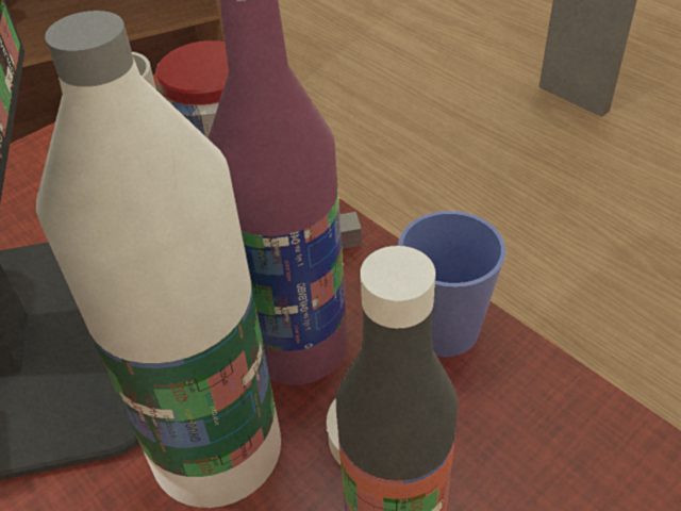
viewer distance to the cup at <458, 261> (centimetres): 56
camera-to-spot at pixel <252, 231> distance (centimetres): 44
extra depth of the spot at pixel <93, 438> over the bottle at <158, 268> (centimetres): 18
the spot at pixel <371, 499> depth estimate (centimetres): 39
